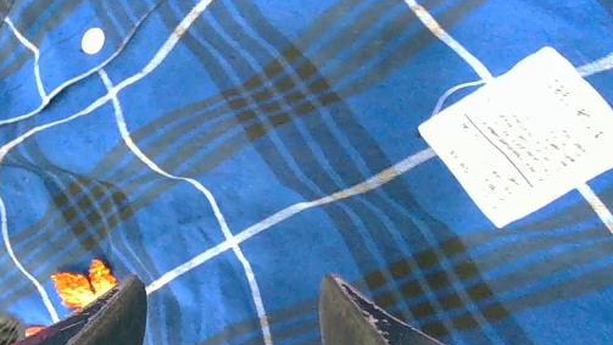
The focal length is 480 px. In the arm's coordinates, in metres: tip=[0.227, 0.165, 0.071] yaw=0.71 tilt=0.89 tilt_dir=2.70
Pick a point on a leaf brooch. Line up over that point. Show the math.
Leaf brooch: at (87, 282)
Where the gripper would land: (291, 257)
Offset right in the picture: about -0.111 m
Offset up in the picture: about -0.022 m
Picture right, in the arm's axes = (cos(yaw), sin(yaw)) = (cos(0.71), sin(0.71)) = (0.758, 0.652)
Picture up, in the arm's axes = (-sin(yaw), cos(yaw)) = (-0.652, 0.758)
Move = offset right * picture right + offset up * picture up = -0.111 * (0.758, 0.652) + (-0.022) * (-0.652, 0.758) = (-0.070, -0.089) m
Goal = tip + move = (0.227, 0.165) + (-0.070, -0.089) = (0.157, 0.076) m
Length of the move = sqrt((-0.070)^2 + (-0.089)^2) = 0.113 m
Lined up already (within 0.02 m)? 0.113 >= 0.02, so no
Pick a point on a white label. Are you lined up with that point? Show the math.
White label: at (536, 134)
Where the gripper would land: (291, 257)
Offset right in the picture: about 0.085 m
Offset up in the picture: about 0.047 m
Picture right, in the arm's axes = (cos(yaw), sin(yaw)) = (cos(0.71), sin(0.71)) = (0.758, 0.652)
Picture up, in the arm's axes = (-sin(yaw), cos(yaw)) = (-0.652, 0.758)
Move = offset right * picture right + offset up * picture up = 0.085 * (0.758, 0.652) + 0.047 * (-0.652, 0.758) = (0.034, 0.091) m
Goal = tip + move = (0.227, 0.165) + (0.034, 0.091) = (0.261, 0.256) m
Length of the move = sqrt(0.034^2 + 0.091^2) = 0.097 m
Lined up (within 0.02 m)? 0.097 >= 0.02, so no
